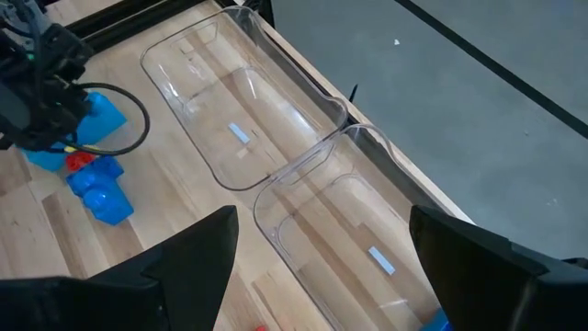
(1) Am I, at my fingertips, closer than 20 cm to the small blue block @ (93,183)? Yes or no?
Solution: No.
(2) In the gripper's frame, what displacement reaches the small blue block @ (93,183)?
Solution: 26.7 cm to the left, 9.3 cm down and 24.0 cm forward.
